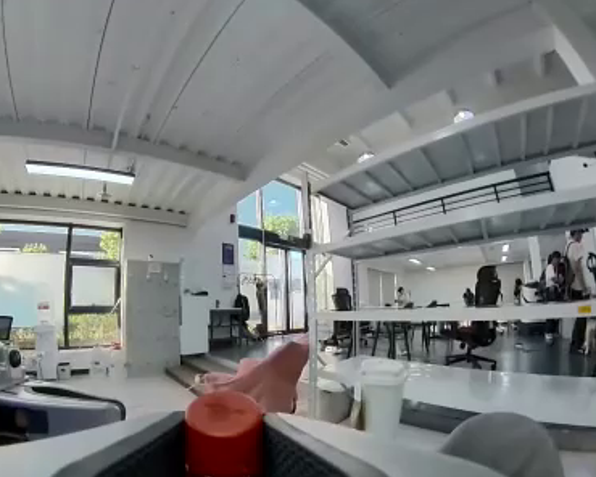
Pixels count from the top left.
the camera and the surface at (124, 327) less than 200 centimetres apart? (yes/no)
no
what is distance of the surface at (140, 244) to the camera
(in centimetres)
approx. 370.6 centimetres
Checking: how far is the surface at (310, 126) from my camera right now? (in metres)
approx. 2.574 metres
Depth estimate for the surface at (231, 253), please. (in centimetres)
approx. 508.4 centimetres
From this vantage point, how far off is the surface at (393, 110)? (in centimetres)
approx. 210.6 centimetres
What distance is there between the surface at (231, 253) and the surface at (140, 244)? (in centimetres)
approx. 192.3 centimetres
